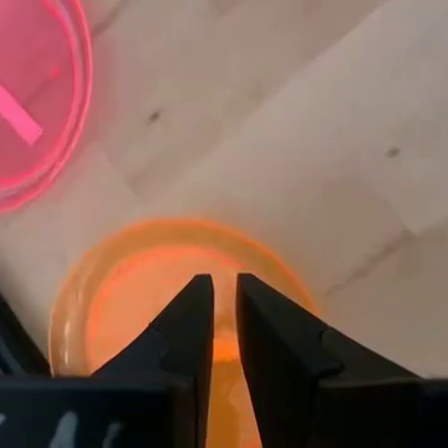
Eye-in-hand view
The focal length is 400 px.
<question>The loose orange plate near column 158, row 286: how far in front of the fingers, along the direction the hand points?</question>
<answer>Moving straight along its axis, the tool tip reaches the level of the loose orange plate near column 158, row 286 after 10.3 centimeters.</answer>
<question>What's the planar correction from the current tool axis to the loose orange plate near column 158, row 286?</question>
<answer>To line the gripper up with the loose orange plate near column 158, row 286 in its own frame, it should move 2.5 centimeters to the left and 5.2 centimeters down.</answer>
